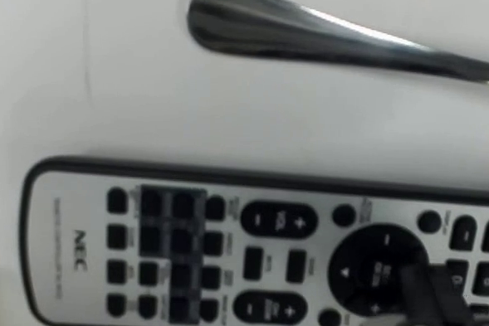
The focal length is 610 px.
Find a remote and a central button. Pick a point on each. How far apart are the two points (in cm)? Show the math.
Remote: pixel (172, 250), depth ≈ 17.3 cm
Central button: pixel (378, 247), depth ≈ 17.9 cm
Difference across the image ≈ 5.9 cm
Depth difference = 17.9 − 17.3 = 0.6 cm
Total distance = √(difference across the image² + depth difference²) = √(5.9² + 0.6²) = 5.9 cm
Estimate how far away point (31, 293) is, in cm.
18.1
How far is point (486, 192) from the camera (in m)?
0.185
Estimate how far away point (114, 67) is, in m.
0.173
